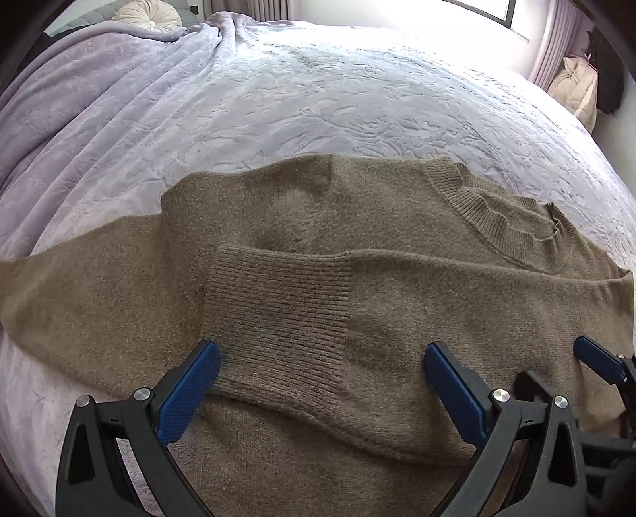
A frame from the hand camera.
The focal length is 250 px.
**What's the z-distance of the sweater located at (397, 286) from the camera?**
Approximately 0.124 m.

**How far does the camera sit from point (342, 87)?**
Approximately 0.266 m.

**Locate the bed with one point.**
(318, 100)

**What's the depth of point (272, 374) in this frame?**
Approximately 0.105 m.

